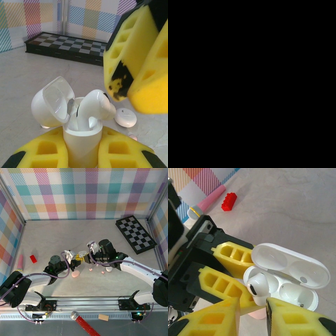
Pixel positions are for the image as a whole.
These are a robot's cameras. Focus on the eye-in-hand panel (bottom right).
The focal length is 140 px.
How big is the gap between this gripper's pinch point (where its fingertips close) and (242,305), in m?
0.019

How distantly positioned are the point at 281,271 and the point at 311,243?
211 millimetres

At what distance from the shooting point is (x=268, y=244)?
107 millimetres

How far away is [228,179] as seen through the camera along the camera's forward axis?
62.8 centimetres

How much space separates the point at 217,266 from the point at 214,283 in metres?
0.035

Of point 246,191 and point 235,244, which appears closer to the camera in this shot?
point 235,244

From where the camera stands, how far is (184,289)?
0.130 metres

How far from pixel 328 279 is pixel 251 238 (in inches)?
11.18

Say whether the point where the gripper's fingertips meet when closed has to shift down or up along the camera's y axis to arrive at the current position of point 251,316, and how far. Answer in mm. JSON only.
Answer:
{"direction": "down", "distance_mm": 95}

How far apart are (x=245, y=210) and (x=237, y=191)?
0.396 ft

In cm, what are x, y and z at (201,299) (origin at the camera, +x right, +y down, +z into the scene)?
(-12.8, 12.2, 34.7)

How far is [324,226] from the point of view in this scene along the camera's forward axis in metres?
0.295

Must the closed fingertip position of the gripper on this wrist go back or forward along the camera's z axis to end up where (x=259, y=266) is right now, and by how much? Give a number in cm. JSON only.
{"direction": "forward", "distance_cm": 1.9}

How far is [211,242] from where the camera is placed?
13.1 cm

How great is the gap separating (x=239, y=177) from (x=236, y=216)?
0.215 m

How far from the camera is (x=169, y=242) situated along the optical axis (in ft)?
0.330

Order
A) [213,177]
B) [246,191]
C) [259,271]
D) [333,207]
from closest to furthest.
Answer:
[259,271]
[333,207]
[246,191]
[213,177]

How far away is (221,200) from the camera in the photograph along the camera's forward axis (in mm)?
518

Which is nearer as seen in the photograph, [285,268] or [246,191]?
[285,268]

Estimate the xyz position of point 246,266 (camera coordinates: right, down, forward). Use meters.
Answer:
(-0.005, 0.013, 0.123)

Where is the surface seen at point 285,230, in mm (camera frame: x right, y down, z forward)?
(81, -51, 333)

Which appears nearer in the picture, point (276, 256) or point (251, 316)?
point (276, 256)

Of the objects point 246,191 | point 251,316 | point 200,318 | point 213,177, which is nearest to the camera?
point 200,318

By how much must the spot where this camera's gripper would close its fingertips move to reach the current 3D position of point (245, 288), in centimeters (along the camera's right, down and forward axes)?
(-0.6, -0.5, 2.1)

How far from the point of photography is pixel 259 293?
0.307 ft

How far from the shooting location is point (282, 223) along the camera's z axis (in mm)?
346

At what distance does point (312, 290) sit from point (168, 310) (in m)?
0.403
